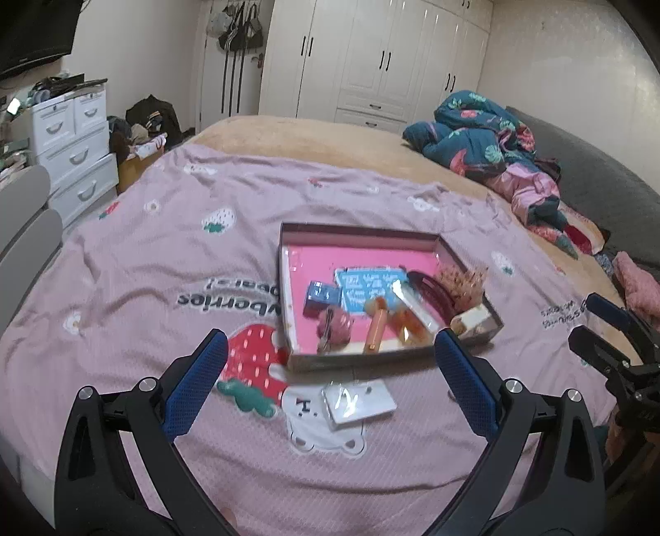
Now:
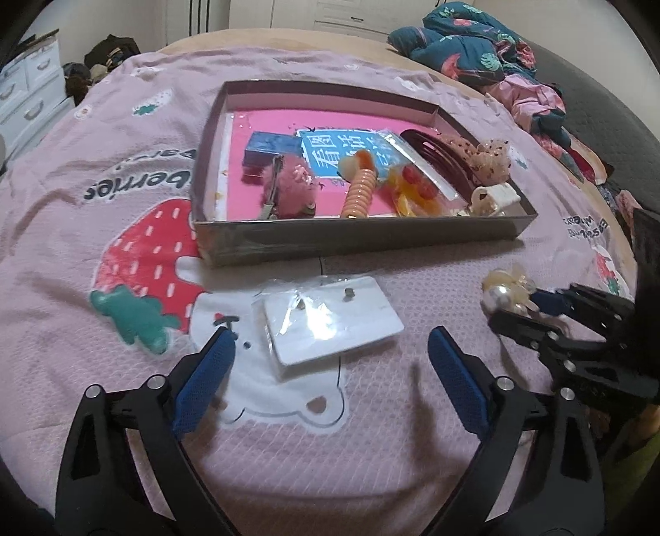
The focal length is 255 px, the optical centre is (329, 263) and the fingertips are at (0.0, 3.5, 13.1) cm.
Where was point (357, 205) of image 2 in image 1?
[375, 338]
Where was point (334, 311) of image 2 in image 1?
[361, 398]
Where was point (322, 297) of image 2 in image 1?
[355, 391]
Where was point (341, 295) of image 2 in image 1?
[365, 391]
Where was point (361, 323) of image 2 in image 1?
[375, 405]
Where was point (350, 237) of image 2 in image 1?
[370, 359]
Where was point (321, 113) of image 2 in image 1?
[351, 250]
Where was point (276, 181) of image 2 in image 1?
[329, 325]
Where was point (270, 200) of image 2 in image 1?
[325, 334]
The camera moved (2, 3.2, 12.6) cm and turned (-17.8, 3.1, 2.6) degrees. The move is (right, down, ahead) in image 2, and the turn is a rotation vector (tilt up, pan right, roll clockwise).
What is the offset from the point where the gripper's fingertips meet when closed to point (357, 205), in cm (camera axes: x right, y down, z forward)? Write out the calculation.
In image 1: (375, 338)
Lens distortion: too large to triangulate
Depth by eye ~ 16.5 cm
Right of the camera = (x - centre x) * depth / focal length = (357 - 329) * 16.5 / 255 = 1.8 cm
Down from the camera = (y - centre y) * depth / focal length = (205 - 263) * 16.5 / 255 = -3.8 cm
Offset = (right, down, depth) - fingertips = (1.8, -3.8, 16.5) - (0.0, 3.5, 13.1) = (1.8, -7.3, 3.4) cm
Would closing now pinch that exact spot? no
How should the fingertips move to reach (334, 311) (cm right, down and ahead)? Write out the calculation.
In image 1: (361, 398)
Lens distortion: too large to triangulate
Depth by eye ~ 12.5 cm
Right of the camera = (x - centre x) * depth / focal length = (334 - 329) * 12.5 / 255 = 0.2 cm
Down from the camera = (y - centre y) * depth / focal length = (311 - 263) * 12.5 / 255 = 2.4 cm
Offset = (right, down, depth) - fingertips = (0.2, 2.4, 12.5) - (0.0, 3.5, 13.1) = (0.2, -1.1, -0.6) cm
Would closing now pinch that exact spot? maybe
